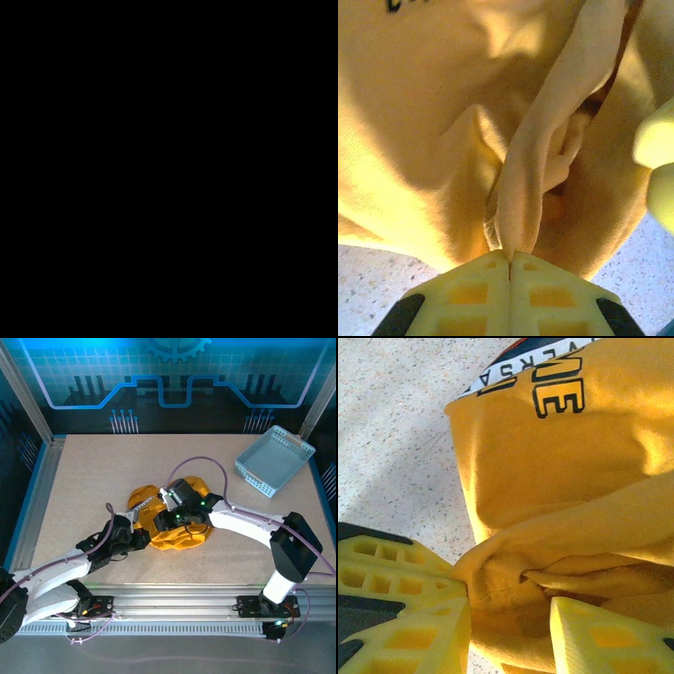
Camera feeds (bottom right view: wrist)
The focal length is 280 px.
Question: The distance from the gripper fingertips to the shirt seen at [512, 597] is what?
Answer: 4.5 cm in a straight line.

